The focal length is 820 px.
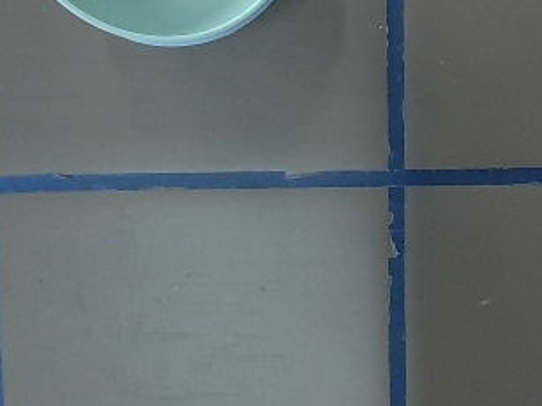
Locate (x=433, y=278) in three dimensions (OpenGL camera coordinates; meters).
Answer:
(0.094, -0.044, -0.471)

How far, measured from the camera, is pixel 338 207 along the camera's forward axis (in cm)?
47.3

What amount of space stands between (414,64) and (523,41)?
0.207 ft

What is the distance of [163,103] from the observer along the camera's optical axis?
479mm

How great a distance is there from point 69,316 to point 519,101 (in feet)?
0.955

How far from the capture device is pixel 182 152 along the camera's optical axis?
0.481 m

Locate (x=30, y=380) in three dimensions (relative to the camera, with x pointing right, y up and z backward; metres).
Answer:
(-0.141, -0.105, -0.506)

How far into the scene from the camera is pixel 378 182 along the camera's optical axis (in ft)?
1.538

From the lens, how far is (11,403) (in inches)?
20.04

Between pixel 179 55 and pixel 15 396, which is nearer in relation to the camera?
pixel 179 55

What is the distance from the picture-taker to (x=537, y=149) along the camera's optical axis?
0.455 metres

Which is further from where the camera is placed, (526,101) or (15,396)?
(15,396)

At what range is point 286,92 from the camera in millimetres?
469

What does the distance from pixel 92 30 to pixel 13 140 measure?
0.079m

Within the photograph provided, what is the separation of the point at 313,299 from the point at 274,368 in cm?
4.8

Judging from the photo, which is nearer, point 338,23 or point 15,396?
point 338,23

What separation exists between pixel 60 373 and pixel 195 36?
223 millimetres

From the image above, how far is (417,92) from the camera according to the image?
460 millimetres

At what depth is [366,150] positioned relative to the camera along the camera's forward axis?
467 millimetres

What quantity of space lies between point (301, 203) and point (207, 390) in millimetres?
125

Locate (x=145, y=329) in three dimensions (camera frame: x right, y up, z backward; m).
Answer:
(-0.073, -0.074, -0.495)
